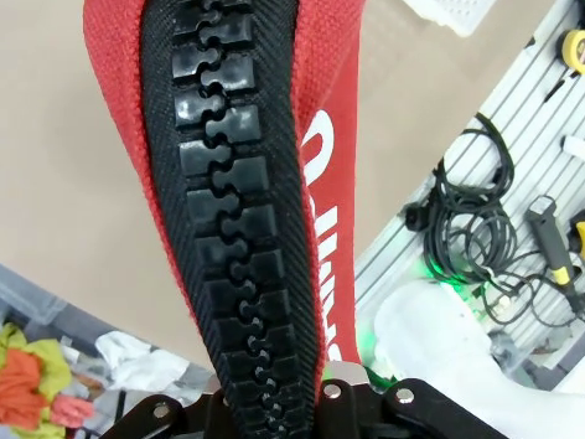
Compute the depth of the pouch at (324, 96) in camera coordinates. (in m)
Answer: 0.08 meters
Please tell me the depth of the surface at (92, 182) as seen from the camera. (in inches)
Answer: 15 inches
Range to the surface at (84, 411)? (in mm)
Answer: 1393 millimeters
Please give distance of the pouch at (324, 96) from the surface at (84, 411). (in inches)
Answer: 66 inches
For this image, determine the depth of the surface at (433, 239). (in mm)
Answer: 609 millimeters
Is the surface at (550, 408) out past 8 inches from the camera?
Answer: yep
